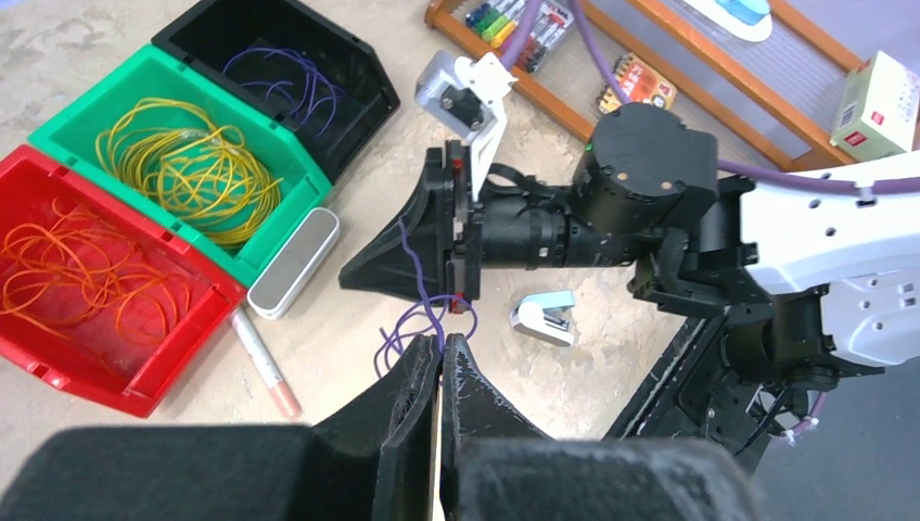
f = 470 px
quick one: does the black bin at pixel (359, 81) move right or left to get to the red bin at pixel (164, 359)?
left
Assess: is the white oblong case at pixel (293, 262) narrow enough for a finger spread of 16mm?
nope
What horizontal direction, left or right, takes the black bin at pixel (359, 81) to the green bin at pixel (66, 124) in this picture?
left
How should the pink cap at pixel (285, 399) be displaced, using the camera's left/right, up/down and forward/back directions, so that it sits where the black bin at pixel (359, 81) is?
right: 44mm, then up: 301mm, then forward: 80mm
